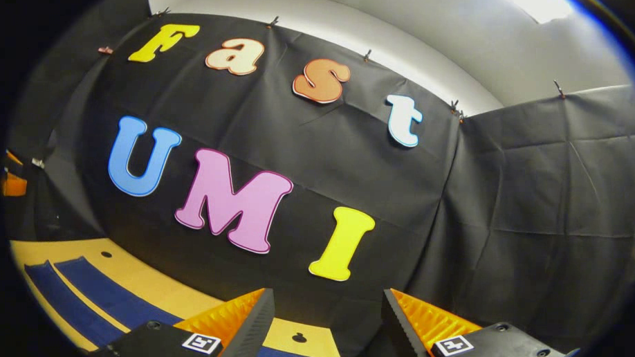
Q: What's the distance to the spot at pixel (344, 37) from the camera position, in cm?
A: 90.2 cm.
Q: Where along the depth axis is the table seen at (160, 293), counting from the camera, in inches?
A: 20.0 in or so.
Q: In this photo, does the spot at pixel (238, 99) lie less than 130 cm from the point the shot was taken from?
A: yep
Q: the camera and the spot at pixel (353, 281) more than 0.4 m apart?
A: yep
